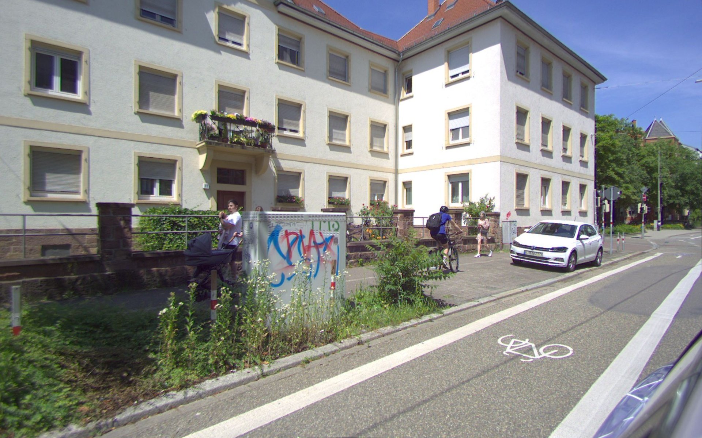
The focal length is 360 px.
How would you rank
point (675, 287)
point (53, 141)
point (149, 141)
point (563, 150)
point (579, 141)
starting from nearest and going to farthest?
point (675, 287), point (53, 141), point (149, 141), point (563, 150), point (579, 141)

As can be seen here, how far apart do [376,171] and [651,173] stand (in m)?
52.2

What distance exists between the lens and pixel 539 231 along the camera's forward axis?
37.6 feet

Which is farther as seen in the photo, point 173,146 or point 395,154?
point 395,154

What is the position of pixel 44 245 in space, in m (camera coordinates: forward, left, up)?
(10.73, 8.92, -0.87)

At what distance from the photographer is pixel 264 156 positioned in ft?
47.2

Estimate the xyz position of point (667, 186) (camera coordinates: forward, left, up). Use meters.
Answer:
(50.81, -44.98, 3.78)

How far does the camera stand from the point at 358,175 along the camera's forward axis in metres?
18.5

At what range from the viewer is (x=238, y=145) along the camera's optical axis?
1349 centimetres

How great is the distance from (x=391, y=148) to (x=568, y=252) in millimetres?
11284

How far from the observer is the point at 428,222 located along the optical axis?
352 inches

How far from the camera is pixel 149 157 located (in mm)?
12478

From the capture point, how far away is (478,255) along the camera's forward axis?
13.3 metres

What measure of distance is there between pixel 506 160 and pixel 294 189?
9533 mm

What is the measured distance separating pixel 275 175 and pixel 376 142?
21.3ft

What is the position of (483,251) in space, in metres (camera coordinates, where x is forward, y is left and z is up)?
(14.56, -5.50, -1.43)

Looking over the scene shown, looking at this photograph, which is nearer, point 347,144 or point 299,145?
point 299,145

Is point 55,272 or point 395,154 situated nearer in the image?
point 55,272

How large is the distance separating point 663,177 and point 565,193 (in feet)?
138

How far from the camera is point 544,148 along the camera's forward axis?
60.7 feet

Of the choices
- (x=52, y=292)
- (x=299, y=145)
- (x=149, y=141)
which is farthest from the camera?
(x=299, y=145)

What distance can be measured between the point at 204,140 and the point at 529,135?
14.6 m

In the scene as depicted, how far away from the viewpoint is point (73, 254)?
6615 mm
